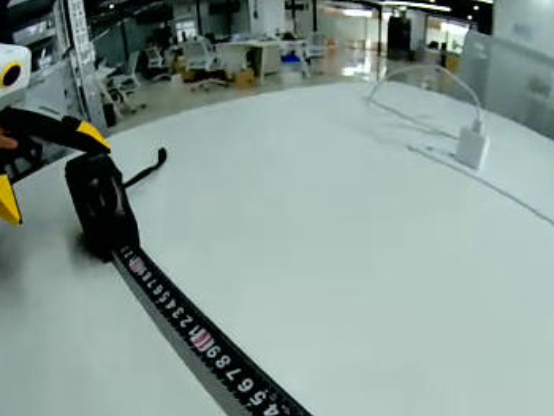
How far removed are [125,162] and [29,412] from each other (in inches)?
14.97

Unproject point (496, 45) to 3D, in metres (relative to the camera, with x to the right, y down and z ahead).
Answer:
(0.719, -0.605, 0.864)

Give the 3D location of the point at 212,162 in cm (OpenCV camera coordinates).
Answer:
(-8.1, -6.1, 42.6)

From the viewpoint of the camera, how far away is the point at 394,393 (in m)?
0.155

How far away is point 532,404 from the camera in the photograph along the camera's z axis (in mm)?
136

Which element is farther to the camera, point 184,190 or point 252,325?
point 184,190

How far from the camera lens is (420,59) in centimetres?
503.8

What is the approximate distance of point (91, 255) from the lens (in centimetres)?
27.2

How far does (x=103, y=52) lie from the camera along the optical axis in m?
4.550

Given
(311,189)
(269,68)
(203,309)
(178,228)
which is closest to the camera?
(203,309)

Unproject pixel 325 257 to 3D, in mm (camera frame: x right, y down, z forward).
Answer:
(37, 38, 257)

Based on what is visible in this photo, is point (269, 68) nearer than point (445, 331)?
No

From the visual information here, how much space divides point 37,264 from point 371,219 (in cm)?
32.5

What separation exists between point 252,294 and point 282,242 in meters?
0.062

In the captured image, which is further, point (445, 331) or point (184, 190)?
point (184, 190)

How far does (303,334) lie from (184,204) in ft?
0.643

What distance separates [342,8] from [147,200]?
227.84 inches

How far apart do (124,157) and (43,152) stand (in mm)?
667

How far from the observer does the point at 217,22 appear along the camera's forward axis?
5213 millimetres

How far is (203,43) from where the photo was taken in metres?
4.535

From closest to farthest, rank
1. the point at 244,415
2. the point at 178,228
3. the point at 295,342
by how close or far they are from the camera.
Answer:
the point at 244,415 < the point at 295,342 < the point at 178,228

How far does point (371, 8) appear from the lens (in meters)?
4.836

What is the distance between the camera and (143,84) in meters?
4.777
